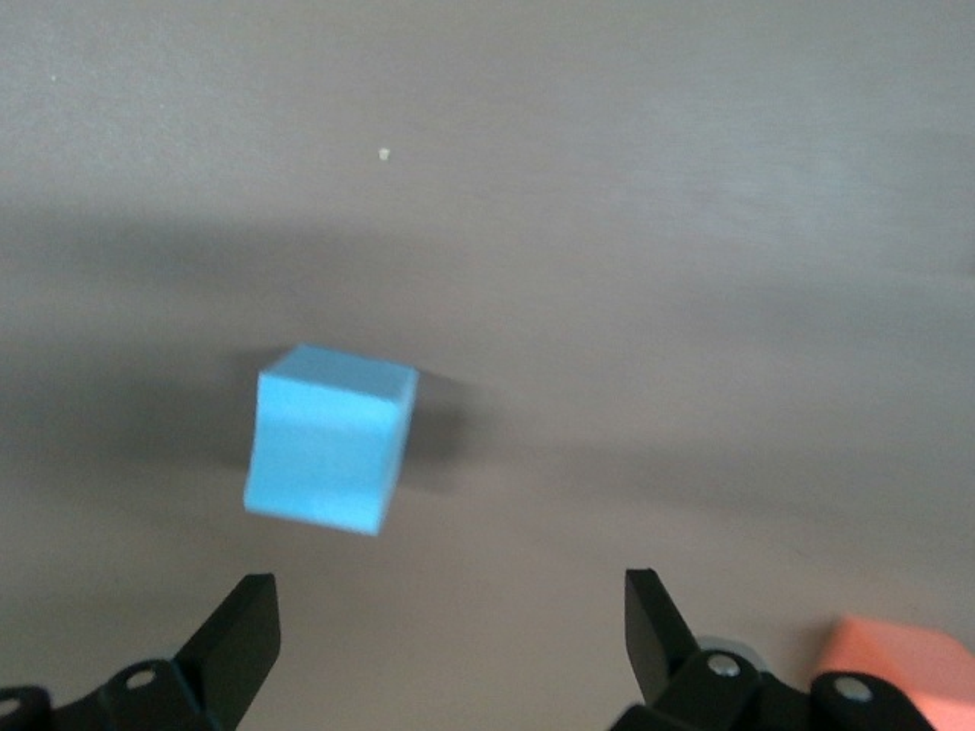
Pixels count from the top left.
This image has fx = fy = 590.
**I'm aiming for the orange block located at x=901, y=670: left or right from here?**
right

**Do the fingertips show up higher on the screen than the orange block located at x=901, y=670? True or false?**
True.

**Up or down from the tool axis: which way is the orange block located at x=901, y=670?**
down

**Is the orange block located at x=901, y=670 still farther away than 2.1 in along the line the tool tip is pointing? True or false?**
True.

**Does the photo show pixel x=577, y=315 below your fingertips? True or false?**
False.

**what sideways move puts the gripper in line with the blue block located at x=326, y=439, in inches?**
2.1 left

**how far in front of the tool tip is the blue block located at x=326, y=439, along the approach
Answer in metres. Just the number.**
0.076

